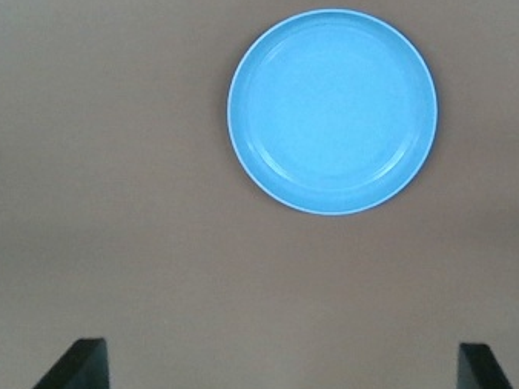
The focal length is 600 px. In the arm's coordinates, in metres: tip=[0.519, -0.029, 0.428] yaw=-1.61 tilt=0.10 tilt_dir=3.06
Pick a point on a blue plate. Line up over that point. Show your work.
Blue plate: at (332, 96)
Going straight down, the gripper lands at: (314, 109)
Error right in the image ≈ 0.019 m
Error up in the image ≈ 0.013 m
Image right, in the arm's axes = (cos(yaw), sin(yaw)) = (cos(-1.61), sin(-1.61)) = (-0.039, -0.999)
Image up, in the arm's axes = (-sin(yaw), cos(yaw)) = (0.999, -0.039)
Move = error right · image right + error up · image up = 0.019 · (-0.039, -0.999) + 0.013 · (0.999, -0.039) = (0.012, -0.019) m
Target = tip + move = (0.519, -0.029) + (0.012, -0.019) = (0.531, -0.048) m
Distance to move = √(0.012² + (-0.019)²) = 0.022 m
Lined up already (within 0.02 m)? 0.022 ≥ 0.02, so no
